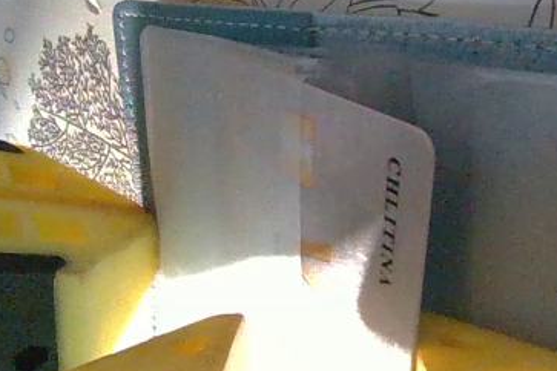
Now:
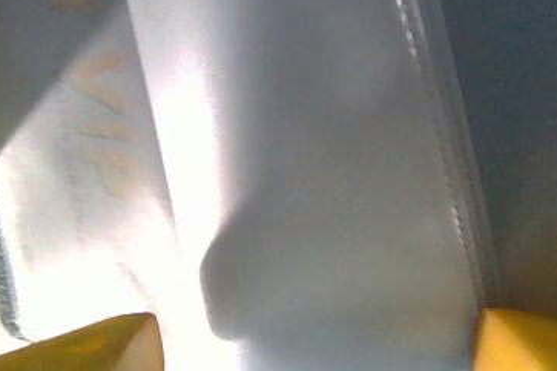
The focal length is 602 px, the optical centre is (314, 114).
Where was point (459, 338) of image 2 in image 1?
moved
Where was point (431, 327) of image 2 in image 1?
out of view
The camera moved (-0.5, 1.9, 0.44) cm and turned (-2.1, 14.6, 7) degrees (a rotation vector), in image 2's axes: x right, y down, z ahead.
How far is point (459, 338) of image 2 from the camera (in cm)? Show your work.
Same point in image 1: it moved, so can't triangulate
Estimated depth ≈ 9.0 cm
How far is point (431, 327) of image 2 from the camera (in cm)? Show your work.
Same point in image 1: out of view, so can't triangulate
Estimated depth ≈ 9.0 cm
